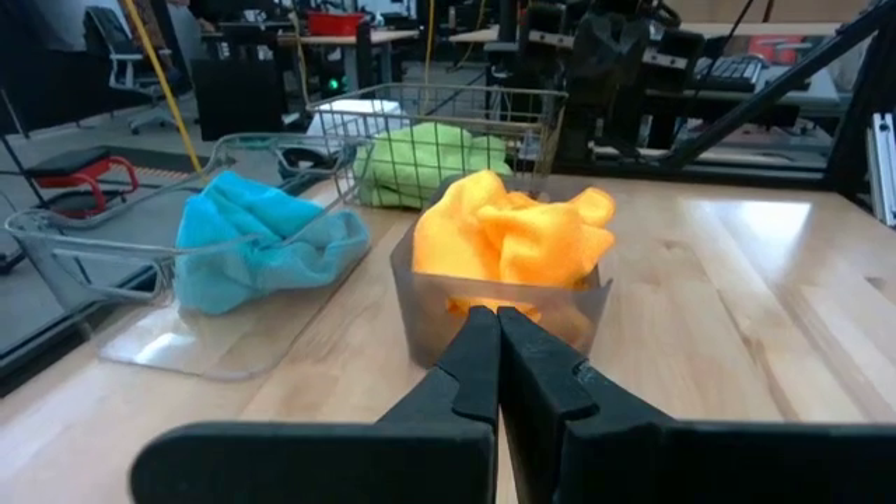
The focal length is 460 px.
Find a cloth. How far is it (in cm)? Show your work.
Position in the image: (272, 251)
Edge pixels: (180, 230), (333, 280)
Span in pixels = √((333 - 180)² + (280 - 230)²) = 161 px
True span ≈ 12.3 cm
Depth = focal length · true span / span in pixels = 460 · 12.3 / 161 = 35.1 cm
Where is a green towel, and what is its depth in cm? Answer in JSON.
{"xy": [387, 163], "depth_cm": 53.7}
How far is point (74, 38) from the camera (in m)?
4.148
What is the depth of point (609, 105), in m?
0.640
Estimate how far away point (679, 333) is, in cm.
35.2
